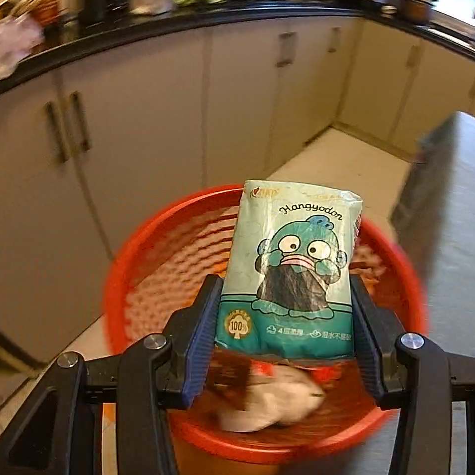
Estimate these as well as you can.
the orange basket or the packet at pixel [286, 297] in front = the packet
breadth of the packet at pixel [286, 297] = 45 millimetres
true distance the orange basket at pixel [159, 270] to the packet at pixel [286, 297] = 151 millimetres
